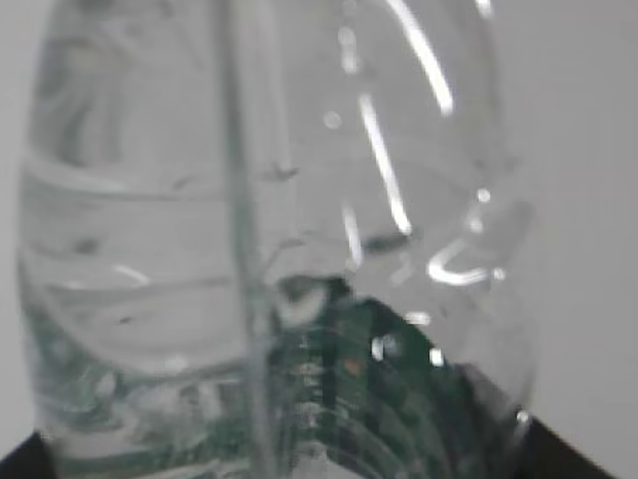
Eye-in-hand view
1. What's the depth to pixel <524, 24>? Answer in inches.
12.6
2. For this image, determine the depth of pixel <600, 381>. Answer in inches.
12.1
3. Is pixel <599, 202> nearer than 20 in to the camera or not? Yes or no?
Yes.
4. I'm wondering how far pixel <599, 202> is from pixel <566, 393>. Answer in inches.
3.4
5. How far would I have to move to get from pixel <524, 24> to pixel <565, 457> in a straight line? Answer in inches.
10.7
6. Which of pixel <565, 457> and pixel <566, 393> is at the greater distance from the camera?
pixel <566, 393>
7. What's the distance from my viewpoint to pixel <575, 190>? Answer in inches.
12.4
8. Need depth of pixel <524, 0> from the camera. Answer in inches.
12.5
